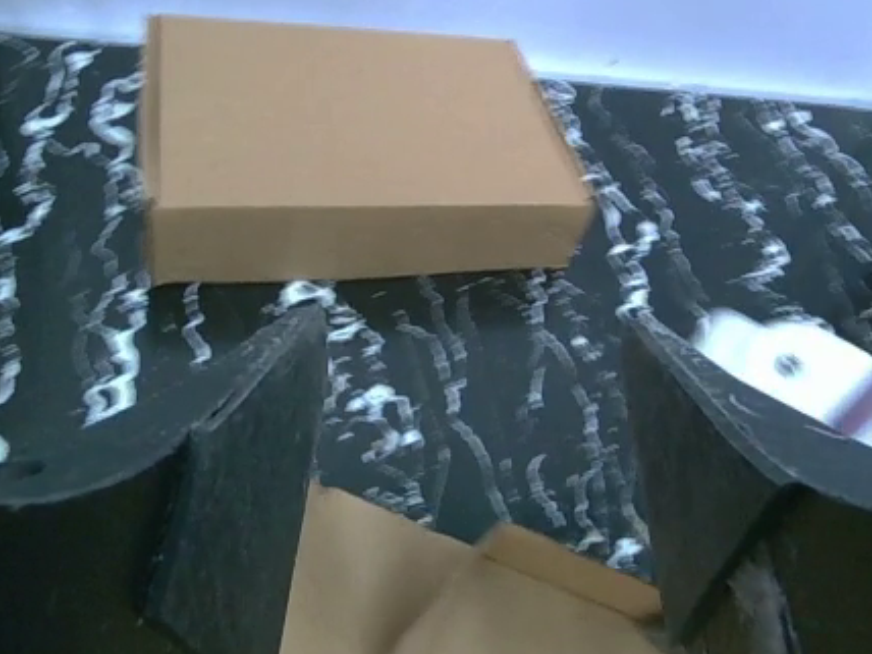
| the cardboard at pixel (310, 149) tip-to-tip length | 26 cm |
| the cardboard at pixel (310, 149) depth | 46 cm |
